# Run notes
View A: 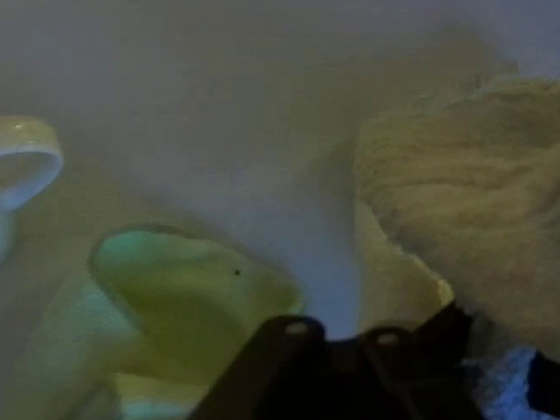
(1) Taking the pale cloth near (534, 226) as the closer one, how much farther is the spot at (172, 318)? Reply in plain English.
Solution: It's 221 mm deeper.
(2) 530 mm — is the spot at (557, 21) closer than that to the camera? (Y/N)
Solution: Y.
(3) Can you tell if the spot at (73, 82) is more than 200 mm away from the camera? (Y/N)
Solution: Y.
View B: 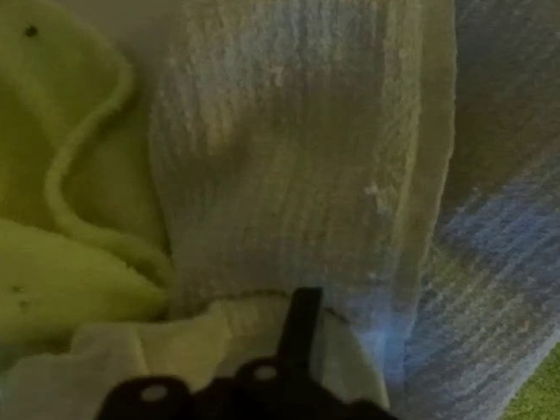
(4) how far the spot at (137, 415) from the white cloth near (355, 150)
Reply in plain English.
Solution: Roughly 93 mm.
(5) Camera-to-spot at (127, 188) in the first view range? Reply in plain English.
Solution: 355 mm, roughly.
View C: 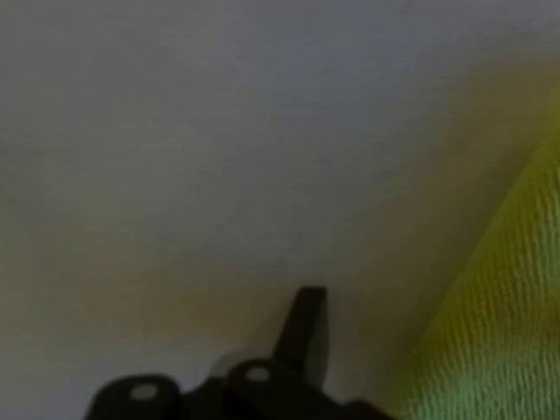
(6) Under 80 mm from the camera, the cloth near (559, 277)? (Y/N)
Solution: N.
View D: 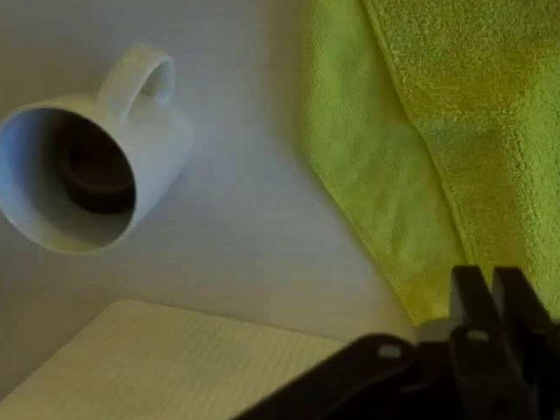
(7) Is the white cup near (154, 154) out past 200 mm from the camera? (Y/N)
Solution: Y.
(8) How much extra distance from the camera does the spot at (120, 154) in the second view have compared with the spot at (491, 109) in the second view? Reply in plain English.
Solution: It's 43 mm deeper.
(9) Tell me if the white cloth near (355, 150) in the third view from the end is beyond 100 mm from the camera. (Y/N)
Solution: Y.
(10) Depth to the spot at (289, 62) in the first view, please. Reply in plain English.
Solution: Estimated at 367 mm.
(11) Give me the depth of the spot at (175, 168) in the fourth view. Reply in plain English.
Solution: It's roughly 393 mm from the lens.
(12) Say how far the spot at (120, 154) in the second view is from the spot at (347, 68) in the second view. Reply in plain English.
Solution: Around 92 mm.
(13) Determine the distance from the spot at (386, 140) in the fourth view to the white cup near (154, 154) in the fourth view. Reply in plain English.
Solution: Somewhere around 142 mm.
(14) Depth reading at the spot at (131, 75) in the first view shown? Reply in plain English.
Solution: Approximately 370 mm.
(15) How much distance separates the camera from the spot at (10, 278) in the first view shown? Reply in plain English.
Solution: That's 347 mm.
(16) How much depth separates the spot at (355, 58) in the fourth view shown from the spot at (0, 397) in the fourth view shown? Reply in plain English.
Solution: The spot at (0, 397) in the fourth view shown is farther by 179 mm.
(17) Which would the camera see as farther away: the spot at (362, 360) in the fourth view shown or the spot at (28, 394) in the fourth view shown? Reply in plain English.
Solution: The spot at (28, 394) in the fourth view shown.
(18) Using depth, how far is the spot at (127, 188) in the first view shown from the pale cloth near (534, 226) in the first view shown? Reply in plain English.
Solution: I'd say 276 mm.
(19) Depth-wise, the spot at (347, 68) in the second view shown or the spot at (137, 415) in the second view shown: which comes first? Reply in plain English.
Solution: The spot at (137, 415) in the second view shown, I think.
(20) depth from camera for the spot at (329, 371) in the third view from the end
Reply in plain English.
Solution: It's 162 mm away.
